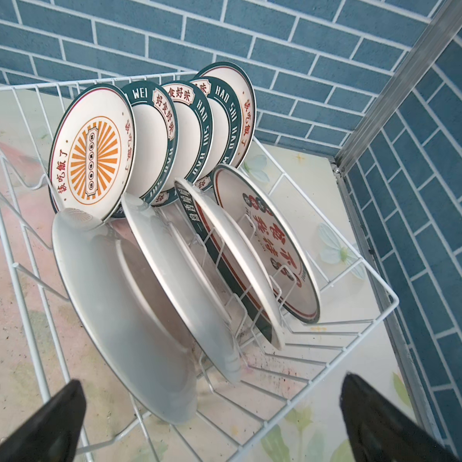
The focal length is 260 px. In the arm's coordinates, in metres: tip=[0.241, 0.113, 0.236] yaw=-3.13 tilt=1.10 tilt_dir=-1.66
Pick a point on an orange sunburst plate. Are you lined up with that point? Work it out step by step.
Orange sunburst plate: at (91, 160)
Spot straight below the gripper: (166, 423)
Offset right in the image ≈ -0.131 m
Offset up in the image ≈ 0.277 m
Image right, in the arm's axes = (cos(yaw), sin(yaw)) = (cos(-3.13), sin(-3.13)) = (-1.000, -0.012)
Image up, in the arm's axes = (-sin(yaw), cos(yaw)) = (0.012, -1.000)
Move = offset right * image right + offset up * image up = -0.131 * (-1.000, -0.012) + 0.277 * (0.012, -1.000) = (0.134, -0.275) m
New position = tip + move = (0.241, 0.113) + (0.134, -0.275) = (0.375, -0.162) m
Distance to move = sqrt(0.134^2 + (-0.275)^2) = 0.306 m
Lined up (within 0.02 m)? 0.306 >= 0.02, so no
